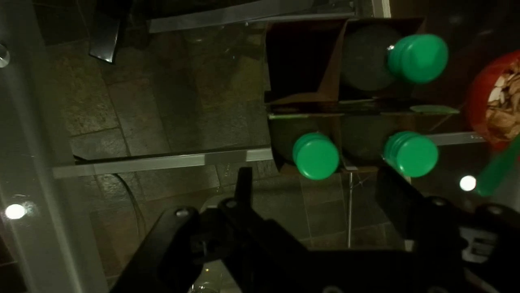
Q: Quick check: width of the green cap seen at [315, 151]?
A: 2.4 cm
